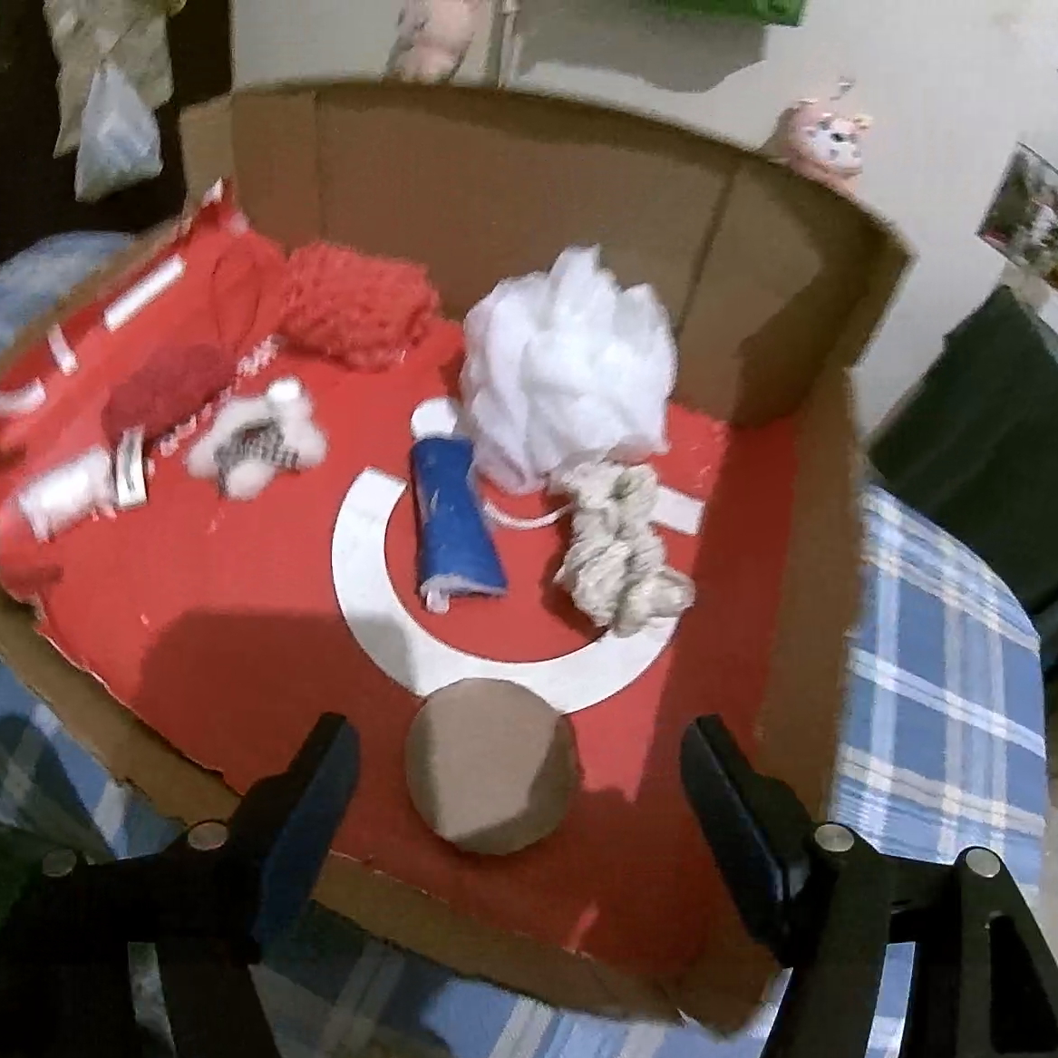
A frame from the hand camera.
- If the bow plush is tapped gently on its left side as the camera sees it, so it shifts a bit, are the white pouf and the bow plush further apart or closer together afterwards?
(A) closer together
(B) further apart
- A
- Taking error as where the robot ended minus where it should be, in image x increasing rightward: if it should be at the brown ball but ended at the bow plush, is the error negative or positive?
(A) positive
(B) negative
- B
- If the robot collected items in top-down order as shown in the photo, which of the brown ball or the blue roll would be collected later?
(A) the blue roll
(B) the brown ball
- B
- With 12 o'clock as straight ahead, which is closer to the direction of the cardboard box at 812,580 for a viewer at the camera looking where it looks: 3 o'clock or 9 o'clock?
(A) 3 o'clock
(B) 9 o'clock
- A
